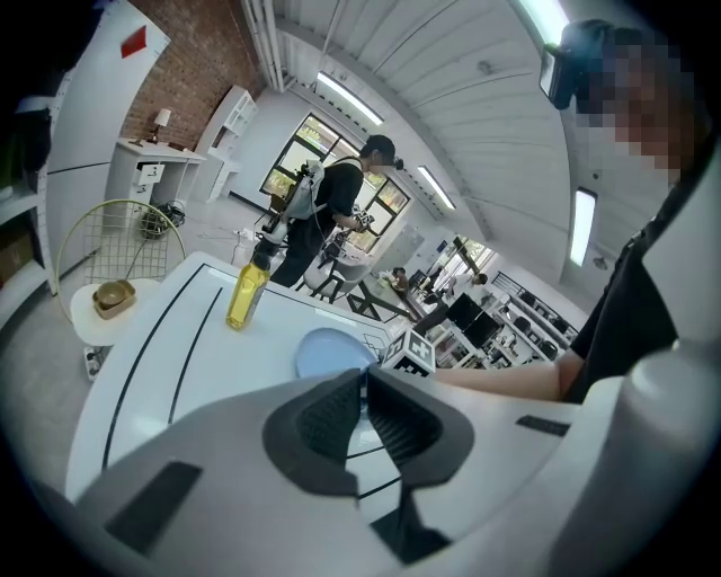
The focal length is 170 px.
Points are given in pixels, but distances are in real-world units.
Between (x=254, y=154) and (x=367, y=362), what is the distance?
13.944ft

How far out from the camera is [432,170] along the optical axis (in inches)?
114.89

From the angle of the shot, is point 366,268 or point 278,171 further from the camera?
point 278,171

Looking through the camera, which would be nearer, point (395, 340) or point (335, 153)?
point (395, 340)

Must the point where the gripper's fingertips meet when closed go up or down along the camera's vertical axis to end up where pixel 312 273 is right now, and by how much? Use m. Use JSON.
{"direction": "up", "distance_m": 0.172}

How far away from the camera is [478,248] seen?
14.528 ft

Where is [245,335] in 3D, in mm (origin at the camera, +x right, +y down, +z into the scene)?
(-244, 103, 309)

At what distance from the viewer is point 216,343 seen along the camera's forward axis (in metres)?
0.252

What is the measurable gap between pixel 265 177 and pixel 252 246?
6.726ft

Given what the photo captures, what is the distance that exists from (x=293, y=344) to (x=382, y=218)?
175.84 inches

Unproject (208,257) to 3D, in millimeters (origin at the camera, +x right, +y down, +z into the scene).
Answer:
(-436, -82, 388)

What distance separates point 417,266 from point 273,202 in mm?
3908

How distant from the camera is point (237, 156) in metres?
2.477

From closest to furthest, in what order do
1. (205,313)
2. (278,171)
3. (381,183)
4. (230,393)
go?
(230,393) < (205,313) < (278,171) < (381,183)

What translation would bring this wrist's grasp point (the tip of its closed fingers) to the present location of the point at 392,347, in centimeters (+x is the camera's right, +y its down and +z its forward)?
(4.6, 5.4, 17.4)

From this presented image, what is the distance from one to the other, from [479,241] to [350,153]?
3.719m

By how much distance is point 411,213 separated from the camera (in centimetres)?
413.4

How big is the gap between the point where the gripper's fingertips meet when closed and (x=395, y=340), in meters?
0.194

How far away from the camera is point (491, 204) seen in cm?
233.1

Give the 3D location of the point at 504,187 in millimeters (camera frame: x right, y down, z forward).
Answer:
(2086, -1446, 1852)

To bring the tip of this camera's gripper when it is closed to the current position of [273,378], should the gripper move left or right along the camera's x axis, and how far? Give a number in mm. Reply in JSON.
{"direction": "left", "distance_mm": 175}

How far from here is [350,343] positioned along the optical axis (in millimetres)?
491

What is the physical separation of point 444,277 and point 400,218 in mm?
2082

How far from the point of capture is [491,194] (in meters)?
2.209

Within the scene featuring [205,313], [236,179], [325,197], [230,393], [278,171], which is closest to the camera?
[230,393]

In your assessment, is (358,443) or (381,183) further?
(381,183)

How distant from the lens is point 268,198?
10.538 ft
